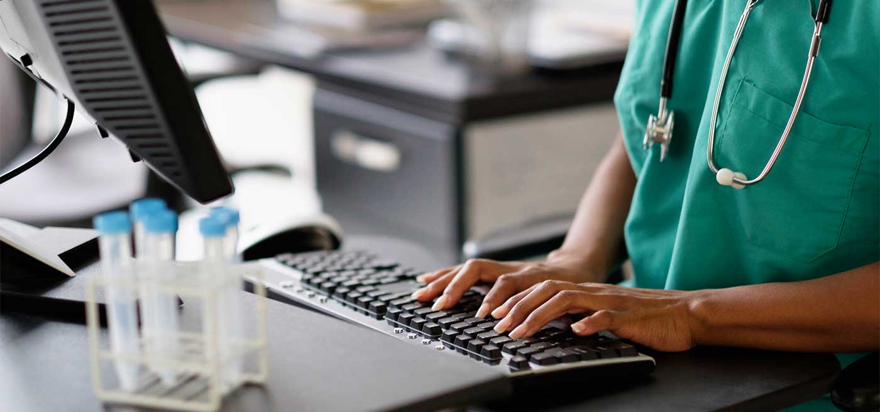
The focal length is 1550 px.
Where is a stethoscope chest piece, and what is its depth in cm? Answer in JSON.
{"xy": [659, 131], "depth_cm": 147.6}
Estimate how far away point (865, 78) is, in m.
1.319
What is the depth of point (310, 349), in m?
1.153
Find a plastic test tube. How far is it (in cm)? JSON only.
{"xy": [119, 294], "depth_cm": 106.8}
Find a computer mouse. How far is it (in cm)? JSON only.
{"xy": [290, 236], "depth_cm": 158.9}
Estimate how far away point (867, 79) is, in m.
1.318
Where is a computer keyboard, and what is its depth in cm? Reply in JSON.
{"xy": [444, 328], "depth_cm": 126.6}
